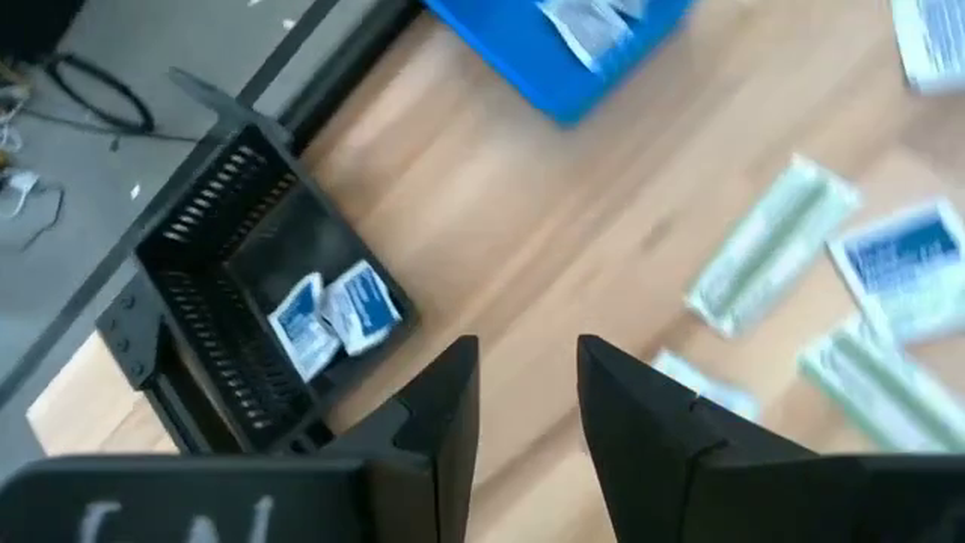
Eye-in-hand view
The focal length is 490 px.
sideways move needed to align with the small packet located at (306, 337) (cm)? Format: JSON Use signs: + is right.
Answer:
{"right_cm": -11.7}
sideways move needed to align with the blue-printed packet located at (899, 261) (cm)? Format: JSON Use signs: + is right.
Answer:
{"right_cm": 17.3}
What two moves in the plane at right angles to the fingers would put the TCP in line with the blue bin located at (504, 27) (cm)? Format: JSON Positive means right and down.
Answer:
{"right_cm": -0.1, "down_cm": -9.5}
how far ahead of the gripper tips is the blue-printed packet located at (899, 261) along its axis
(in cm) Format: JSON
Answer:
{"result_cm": 10.8}
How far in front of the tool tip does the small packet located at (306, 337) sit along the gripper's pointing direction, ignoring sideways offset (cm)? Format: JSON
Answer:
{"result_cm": 16.1}
